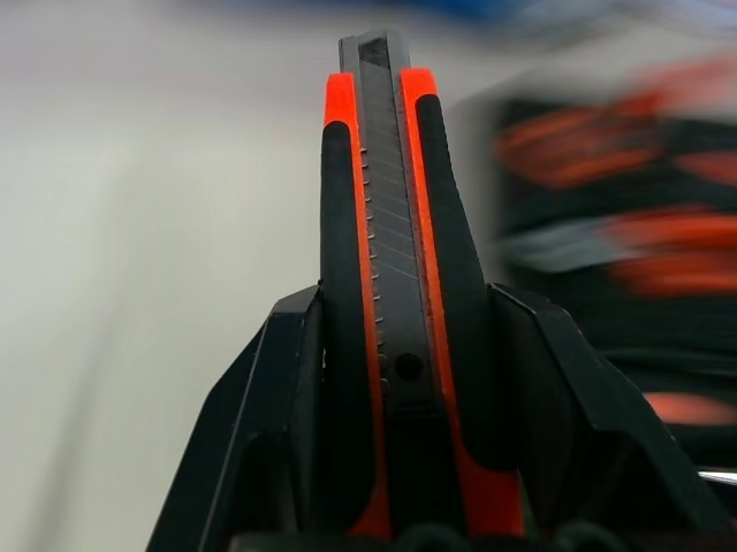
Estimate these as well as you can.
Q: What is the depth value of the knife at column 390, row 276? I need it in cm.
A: around 9.3cm
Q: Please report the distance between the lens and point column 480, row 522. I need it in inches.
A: around 2.8in
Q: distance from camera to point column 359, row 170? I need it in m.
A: around 0.110m
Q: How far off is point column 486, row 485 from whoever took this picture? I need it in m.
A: around 0.074m
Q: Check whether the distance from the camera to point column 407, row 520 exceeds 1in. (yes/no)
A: yes
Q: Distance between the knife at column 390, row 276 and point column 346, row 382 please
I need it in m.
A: around 0.024m
